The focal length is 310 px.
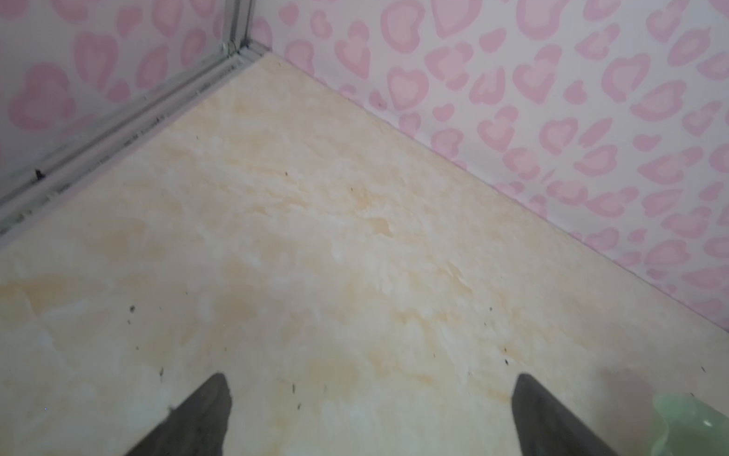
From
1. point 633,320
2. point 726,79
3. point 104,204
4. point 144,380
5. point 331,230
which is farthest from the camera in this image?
point 633,320

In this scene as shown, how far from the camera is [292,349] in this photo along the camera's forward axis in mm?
275

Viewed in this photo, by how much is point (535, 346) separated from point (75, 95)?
59.2cm

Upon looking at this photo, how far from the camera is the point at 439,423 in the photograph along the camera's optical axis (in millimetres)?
295

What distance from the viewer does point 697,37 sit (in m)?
0.402

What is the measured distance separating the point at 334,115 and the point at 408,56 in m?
0.155

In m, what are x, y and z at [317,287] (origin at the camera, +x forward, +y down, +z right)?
(0.317, 0.055, -0.047)

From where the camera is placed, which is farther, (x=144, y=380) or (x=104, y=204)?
(x=104, y=204)

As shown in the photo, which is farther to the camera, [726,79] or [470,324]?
[726,79]

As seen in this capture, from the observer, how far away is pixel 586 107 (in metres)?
0.488

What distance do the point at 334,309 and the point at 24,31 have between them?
344mm

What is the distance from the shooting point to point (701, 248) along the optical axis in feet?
1.962

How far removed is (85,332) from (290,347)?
142 mm

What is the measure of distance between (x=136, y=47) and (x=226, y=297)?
1.033 feet

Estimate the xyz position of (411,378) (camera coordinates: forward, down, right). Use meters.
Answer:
(0.306, 0.134, 0.045)

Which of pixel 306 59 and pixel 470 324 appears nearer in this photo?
pixel 470 324

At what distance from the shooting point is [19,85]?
27.4 centimetres

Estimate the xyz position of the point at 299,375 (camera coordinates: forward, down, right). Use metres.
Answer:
(0.267, 0.114, -0.054)

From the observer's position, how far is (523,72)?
0.477 meters

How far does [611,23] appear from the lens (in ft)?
1.354

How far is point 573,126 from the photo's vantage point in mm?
510

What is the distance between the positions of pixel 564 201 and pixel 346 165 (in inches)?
17.72

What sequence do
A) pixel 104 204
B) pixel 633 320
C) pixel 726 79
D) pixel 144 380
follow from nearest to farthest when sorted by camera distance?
1. pixel 144 380
2. pixel 104 204
3. pixel 726 79
4. pixel 633 320
